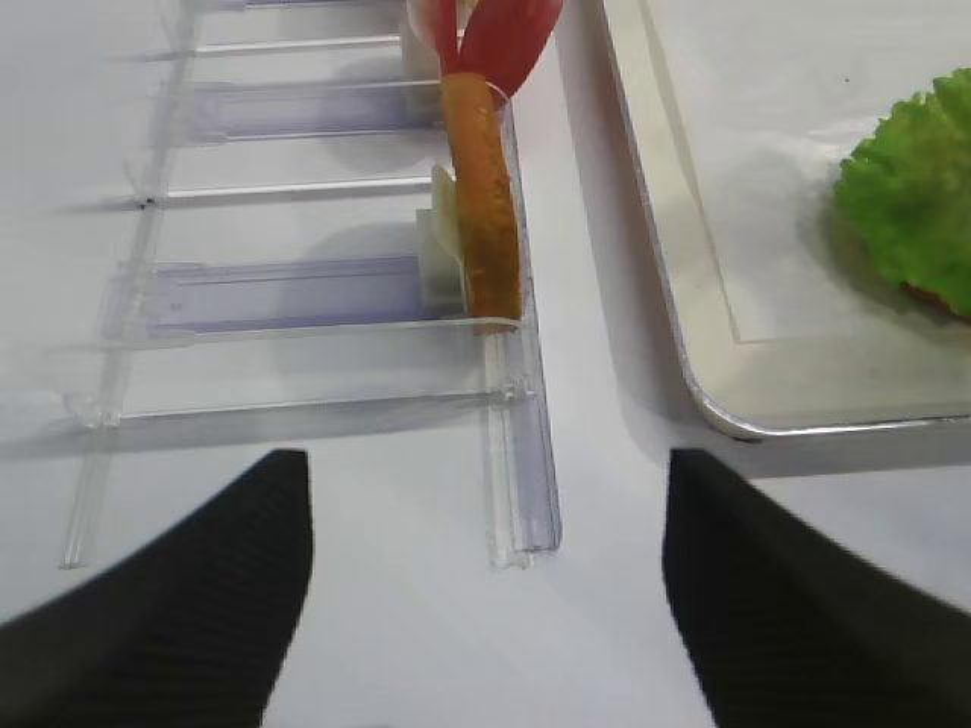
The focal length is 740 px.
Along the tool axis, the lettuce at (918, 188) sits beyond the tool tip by 6.4 inches.
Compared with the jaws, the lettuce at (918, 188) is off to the right.
